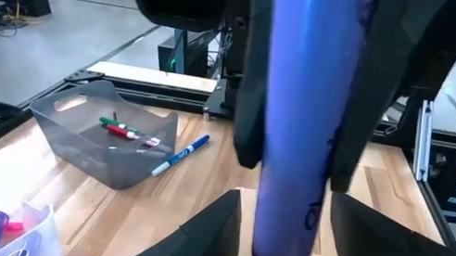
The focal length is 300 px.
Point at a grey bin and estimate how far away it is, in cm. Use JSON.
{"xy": [106, 138], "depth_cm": 53.2}
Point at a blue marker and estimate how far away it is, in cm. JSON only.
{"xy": [180, 157], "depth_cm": 51.0}
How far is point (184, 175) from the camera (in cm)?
48.5
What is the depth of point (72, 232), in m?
0.374
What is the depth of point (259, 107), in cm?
7.0
